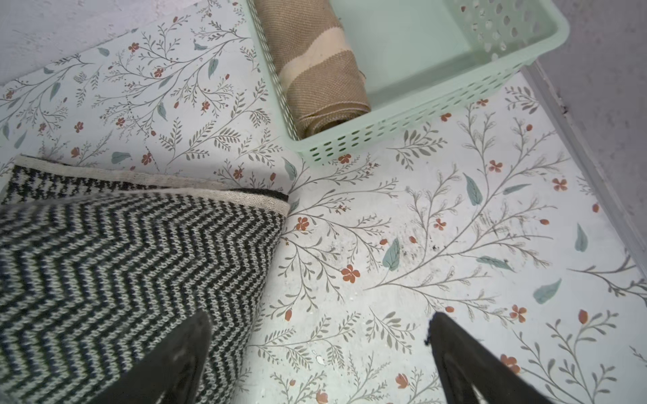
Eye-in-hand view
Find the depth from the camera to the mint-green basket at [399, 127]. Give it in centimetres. 25.3 centimetres.
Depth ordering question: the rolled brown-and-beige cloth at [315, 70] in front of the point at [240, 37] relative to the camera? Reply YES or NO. YES.
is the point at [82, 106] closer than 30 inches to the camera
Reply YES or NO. YES.
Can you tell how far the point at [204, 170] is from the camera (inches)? 12.0 inches.
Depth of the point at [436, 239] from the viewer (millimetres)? 243 millimetres.
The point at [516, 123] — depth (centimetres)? 25.6 centimetres.
